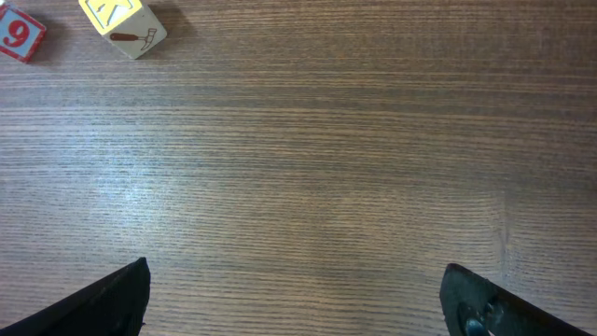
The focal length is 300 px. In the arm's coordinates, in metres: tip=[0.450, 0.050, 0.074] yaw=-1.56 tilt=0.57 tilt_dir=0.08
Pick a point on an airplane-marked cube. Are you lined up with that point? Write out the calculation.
Airplane-marked cube: at (123, 19)
Spot straight below the gripper: (302, 246)
Offset right in the picture ~ -0.103 m
Offset up in the picture ~ 0.129 m
Picture right, in the arm's axes = (cos(yaw), sin(yaw)) = (cos(-1.56), sin(-1.56)) = (0.011, -1.000)
Picture up, in the arm's axes = (-sin(yaw), cos(yaw)) = (1.000, 0.011)
Move = offset right * picture right + offset up * picture up = -0.103 * (0.011, -1.000) + 0.129 * (1.000, 0.011) = (0.128, 0.104) m
Goal = tip + move = (0.450, 0.050) + (0.128, 0.104) = (0.578, 0.154) m
Length of the move = sqrt(0.128**2 + 0.104**2) = 0.165 m
Lined up (within 0.02 m)? 0.165 >= 0.02, so no
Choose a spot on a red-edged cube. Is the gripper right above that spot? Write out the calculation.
Red-edged cube: at (21, 29)
Spot straight below the gripper: (302, 246)
Offset right in the picture ~ -0.182 m
Offset up in the picture ~ 0.135 m
Picture right, in the arm's axes = (cos(yaw), sin(yaw)) = (cos(-1.56), sin(-1.56)) = (0.011, -1.000)
Picture up, in the arm's axes = (-sin(yaw), cos(yaw)) = (1.000, 0.011)
Move = offset right * picture right + offset up * picture up = -0.182 * (0.011, -1.000) + 0.135 * (1.000, 0.011) = (0.133, 0.183) m
Goal = tip + move = (0.450, 0.050) + (0.133, 0.183) = (0.583, 0.233) m
Length of the move = sqrt(0.133**2 + 0.183**2) = 0.226 m
Lined up (within 0.02 m)? 0.226 >= 0.02, so no
